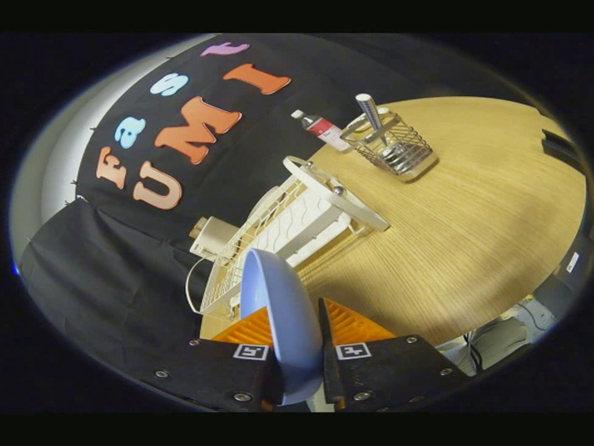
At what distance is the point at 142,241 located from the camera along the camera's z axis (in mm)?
862

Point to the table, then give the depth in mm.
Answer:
(464,235), 139 mm

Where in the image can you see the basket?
[393, 145]

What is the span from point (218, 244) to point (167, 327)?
0.66 m

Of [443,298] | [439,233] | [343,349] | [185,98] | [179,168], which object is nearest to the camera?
[343,349]

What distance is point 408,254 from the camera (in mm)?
183

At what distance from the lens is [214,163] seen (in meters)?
0.77

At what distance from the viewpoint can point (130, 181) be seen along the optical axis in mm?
745

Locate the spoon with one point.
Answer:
(373, 114)

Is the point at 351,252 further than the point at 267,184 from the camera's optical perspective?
No

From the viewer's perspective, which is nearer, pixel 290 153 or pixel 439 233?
pixel 439 233

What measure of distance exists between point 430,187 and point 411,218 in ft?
0.18

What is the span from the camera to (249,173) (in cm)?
80.9

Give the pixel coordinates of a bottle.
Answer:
[322,129]

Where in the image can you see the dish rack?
(291, 226)

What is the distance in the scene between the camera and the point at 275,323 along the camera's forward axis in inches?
3.52

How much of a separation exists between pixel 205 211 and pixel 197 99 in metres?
0.59

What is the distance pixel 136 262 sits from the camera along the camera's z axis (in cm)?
80.3

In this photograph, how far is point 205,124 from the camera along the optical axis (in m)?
0.66

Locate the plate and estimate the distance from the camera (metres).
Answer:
(283,310), 0.097 metres

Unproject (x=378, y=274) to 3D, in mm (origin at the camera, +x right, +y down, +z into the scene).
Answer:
(88, 62, 199)

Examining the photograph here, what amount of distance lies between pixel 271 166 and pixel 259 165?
51 mm

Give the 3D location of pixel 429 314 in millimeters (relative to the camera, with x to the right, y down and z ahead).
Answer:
(110, 85, 125)
